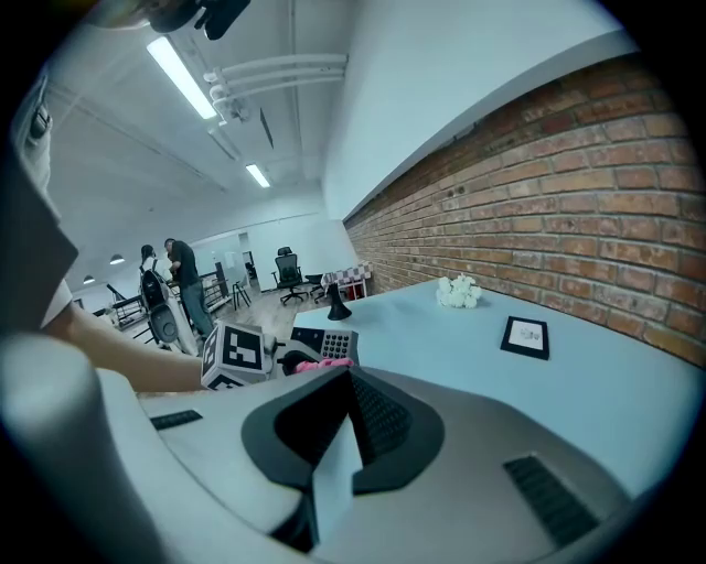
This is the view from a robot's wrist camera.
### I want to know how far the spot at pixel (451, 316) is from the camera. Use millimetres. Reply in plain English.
Looking through the camera, the spot at pixel (451, 316) is about 479 millimetres away.

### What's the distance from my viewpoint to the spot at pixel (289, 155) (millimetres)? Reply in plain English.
In camera coordinates, the spot at pixel (289, 155) has a depth of 2911 millimetres.

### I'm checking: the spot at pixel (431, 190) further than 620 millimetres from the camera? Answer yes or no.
yes

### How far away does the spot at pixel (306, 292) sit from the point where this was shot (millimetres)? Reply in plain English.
The spot at pixel (306, 292) sits 3565 millimetres from the camera.

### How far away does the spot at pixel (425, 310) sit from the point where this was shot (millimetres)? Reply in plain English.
The scene depth at the spot at pixel (425, 310) is 562 millimetres.

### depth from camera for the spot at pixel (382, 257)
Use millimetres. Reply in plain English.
The scene depth at the spot at pixel (382, 257) is 1638 millimetres.

